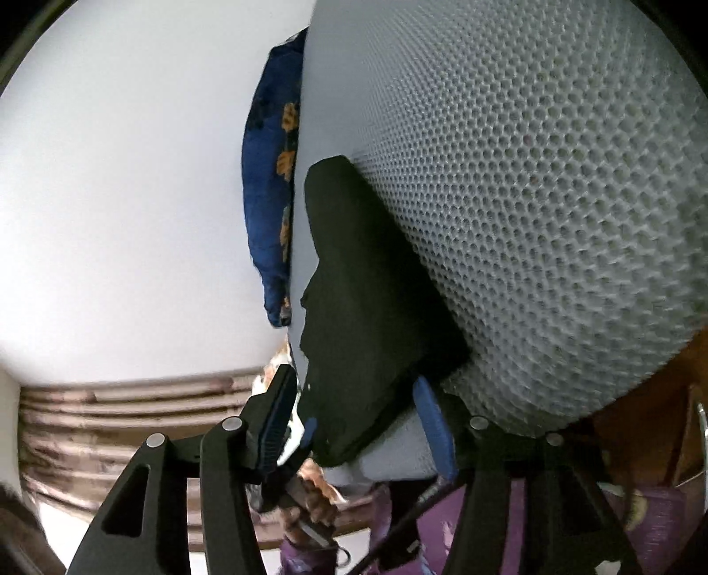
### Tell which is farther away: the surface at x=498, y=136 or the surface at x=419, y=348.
The surface at x=419, y=348.

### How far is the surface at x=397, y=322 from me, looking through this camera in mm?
124 mm.

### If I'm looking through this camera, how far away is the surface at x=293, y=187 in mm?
569 mm.

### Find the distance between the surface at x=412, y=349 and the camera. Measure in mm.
115 mm.

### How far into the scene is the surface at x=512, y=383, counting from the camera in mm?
94 mm.

